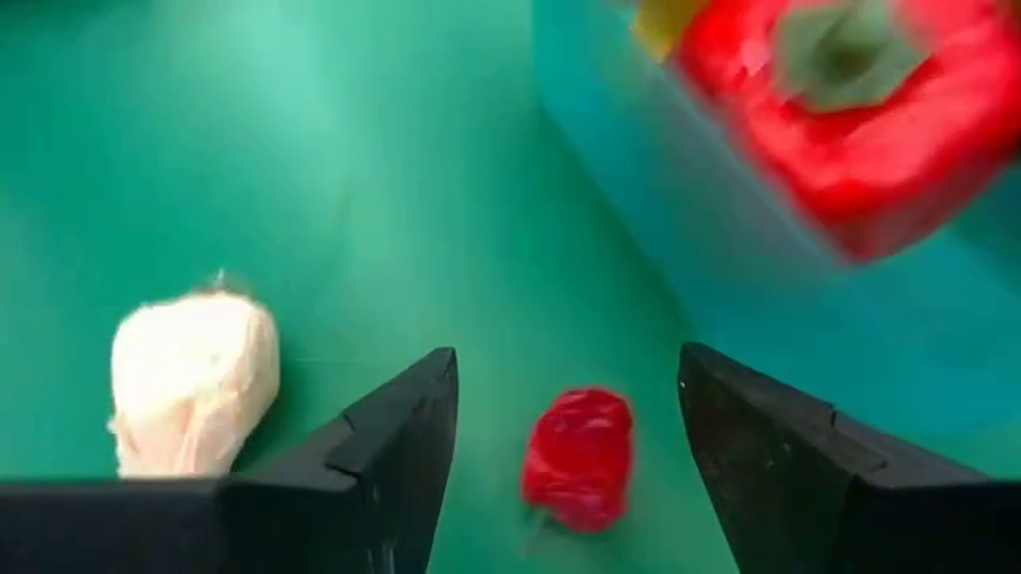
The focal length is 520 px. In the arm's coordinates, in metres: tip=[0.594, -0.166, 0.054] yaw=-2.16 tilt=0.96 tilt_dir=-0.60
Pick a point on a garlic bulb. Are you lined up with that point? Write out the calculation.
Garlic bulb: pixel (197, 348)
Going straight down, the gripper lands at: (551, 412)
Offset right in the image ≈ -0.089 m
Offset up in the image ≈ 0.013 m
Image right, in the arm's axes = (cos(yaw), sin(yaw)) = (cos(-2.16), sin(-2.16)) = (-0.556, -0.831)
Image up, in the arm's axes = (-sin(yaw), cos(yaw)) = (0.831, -0.556)
Move = offset right × image right + offset up × image up = -0.089 × (-0.556, -0.831) + 0.013 × (0.831, -0.556) = (0.060, 0.067) m
New position = tip + move = (0.594, -0.166) + (0.060, 0.067) = (0.654, -0.099) m
Length of the move = √(0.060² + 0.067²) = 0.090 m
Lined up (within 0.02 m)? 0.090 ≥ 0.02, so no
